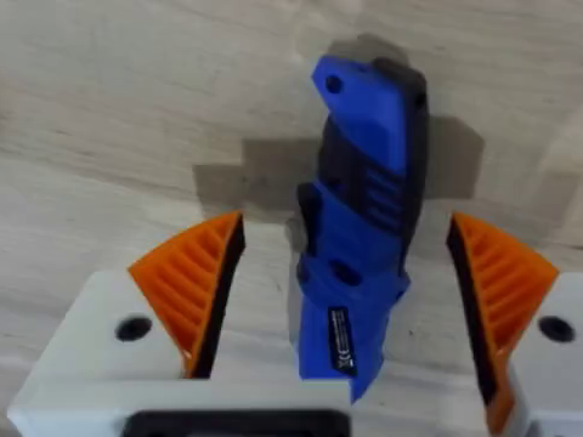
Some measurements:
- What's the range from the camera to pixel 9,271? Reply in plain English.
- 27.5 cm, roughly.
- Taking 10 cm as the threshold, is pixel 453,134 beyond it from the camera?
- yes
- What depth does the camera see pixel 188,103 at? Reply in plain English.
- Close to 21.0 cm.
- Pixel 40,123 — depth? Reply in plain English.
- Roughly 22.2 cm.
- distance from pixel 277,197 to pixel 9,271? Reply in plain English.
- About 16.8 cm.
